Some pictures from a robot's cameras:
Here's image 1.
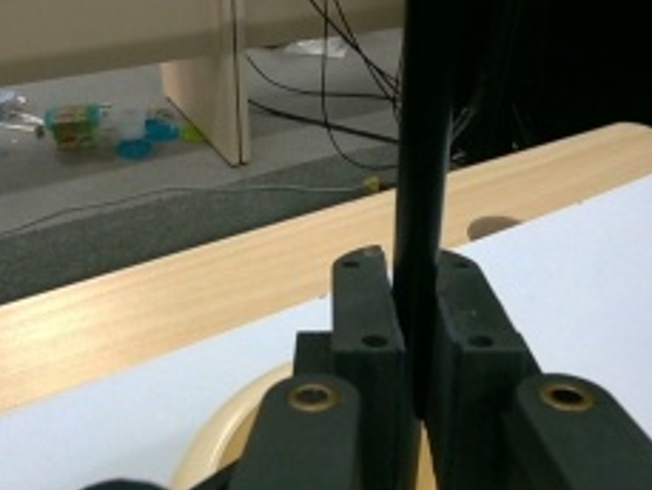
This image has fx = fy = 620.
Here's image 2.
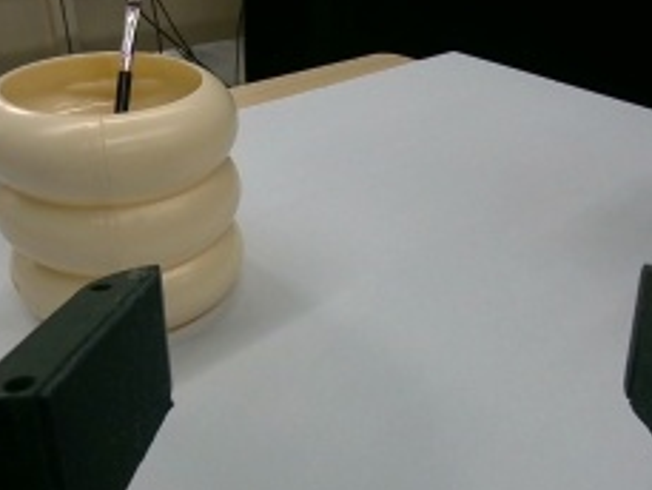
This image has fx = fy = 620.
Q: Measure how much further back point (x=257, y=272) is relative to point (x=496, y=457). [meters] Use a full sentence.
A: Seen from the camera, point (x=257, y=272) lies further off than point (x=496, y=457) by about 0.095 metres.
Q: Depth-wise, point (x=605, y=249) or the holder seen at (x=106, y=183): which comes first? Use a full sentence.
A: Weighing point (x=605, y=249) against the holder seen at (x=106, y=183) for camera distance, the nearer is the holder seen at (x=106, y=183).
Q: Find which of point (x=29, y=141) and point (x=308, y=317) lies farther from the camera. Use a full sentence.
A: Seen from the camera, of point (x=29, y=141) and point (x=308, y=317) the further one is point (x=308, y=317).
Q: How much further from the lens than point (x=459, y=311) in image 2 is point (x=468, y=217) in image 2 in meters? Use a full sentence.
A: Behind point (x=459, y=311) in image 2, at a greater camera distance, sits point (x=468, y=217) in image 2, by 0.079 metres.
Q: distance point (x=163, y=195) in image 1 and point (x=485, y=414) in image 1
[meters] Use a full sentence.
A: The actual distance between point (x=163, y=195) in image 1 and point (x=485, y=414) in image 1 is close to 1.705 metres.
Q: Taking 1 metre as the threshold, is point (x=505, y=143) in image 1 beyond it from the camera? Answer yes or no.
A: Yes
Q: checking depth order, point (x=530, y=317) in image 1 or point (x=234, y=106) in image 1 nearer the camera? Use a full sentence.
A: Weighing point (x=530, y=317) in image 1 against point (x=234, y=106) in image 1 for camera distance, the nearer is point (x=530, y=317) in image 1.
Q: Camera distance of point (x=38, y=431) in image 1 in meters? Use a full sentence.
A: By my estimate, point (x=38, y=431) in image 1 is 0.256 metres from the camera.
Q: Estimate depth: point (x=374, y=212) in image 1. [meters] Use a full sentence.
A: Along the camera's viewing axis, point (x=374, y=212) in image 1 is 0.429 metres out.
